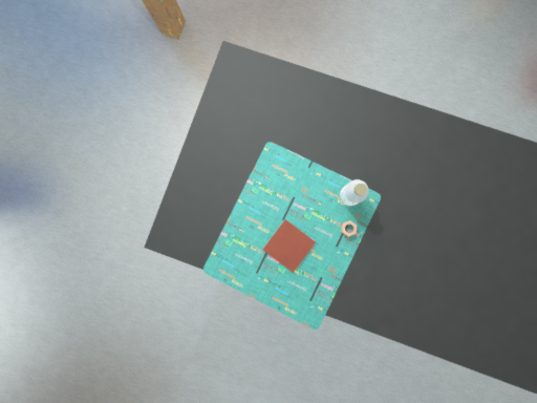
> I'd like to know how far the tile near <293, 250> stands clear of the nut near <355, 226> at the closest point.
7.7 centimetres
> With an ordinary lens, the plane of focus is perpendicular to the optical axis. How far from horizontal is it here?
6°
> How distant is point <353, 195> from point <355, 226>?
12.7 centimetres
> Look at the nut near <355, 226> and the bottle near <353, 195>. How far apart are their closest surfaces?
4.3 centimetres
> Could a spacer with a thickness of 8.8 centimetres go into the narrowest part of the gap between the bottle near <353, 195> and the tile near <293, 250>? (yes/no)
Yes
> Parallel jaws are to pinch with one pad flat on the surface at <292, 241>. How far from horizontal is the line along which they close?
90°
